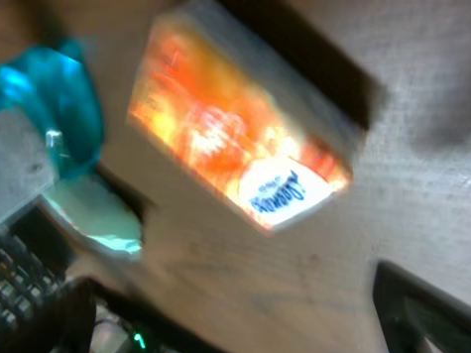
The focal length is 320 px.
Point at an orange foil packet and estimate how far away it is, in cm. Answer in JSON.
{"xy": [203, 108], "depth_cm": 9.9}
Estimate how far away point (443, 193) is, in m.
0.105
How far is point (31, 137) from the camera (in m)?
0.161
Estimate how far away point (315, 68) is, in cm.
10.2
